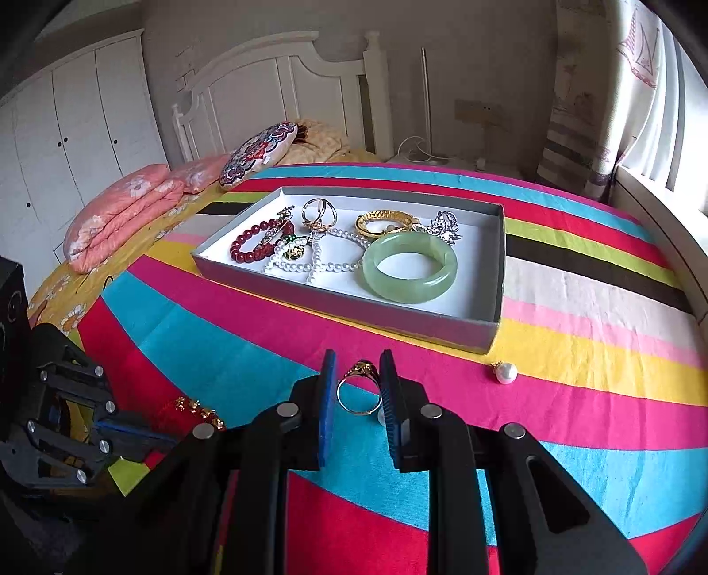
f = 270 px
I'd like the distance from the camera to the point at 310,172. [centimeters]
49.4 centimeters
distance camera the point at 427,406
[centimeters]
8.1 centimeters
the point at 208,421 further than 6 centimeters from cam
Yep
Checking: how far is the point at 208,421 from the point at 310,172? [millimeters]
472 millimeters
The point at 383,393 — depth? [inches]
3.9 inches
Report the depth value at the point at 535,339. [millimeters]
166 millimeters
